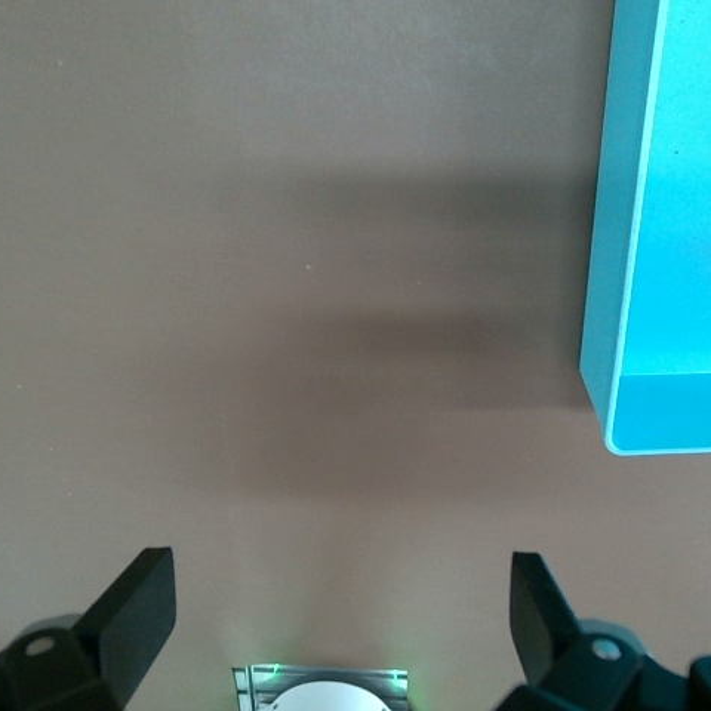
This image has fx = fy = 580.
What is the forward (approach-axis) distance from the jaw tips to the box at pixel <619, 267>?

about 7.9 inches

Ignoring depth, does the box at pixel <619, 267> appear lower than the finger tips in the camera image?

no

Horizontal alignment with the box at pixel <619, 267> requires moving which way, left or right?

right

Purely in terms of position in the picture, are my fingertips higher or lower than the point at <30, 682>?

higher

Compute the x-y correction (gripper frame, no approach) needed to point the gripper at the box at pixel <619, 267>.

right by 6.2 inches, up by 3.7 inches

